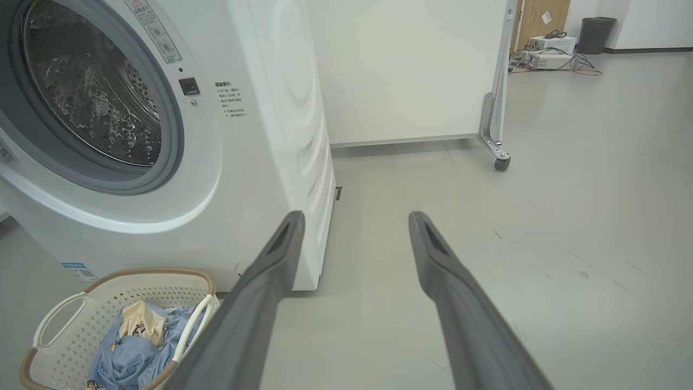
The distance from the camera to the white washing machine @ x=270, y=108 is 36.8 cm.
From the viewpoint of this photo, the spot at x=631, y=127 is 100.6 cm away.
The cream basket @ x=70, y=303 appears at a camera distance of 45.3 cm.
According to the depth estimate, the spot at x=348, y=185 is 91.2 cm from the camera.
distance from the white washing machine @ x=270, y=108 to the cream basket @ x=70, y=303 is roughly 49.8 cm
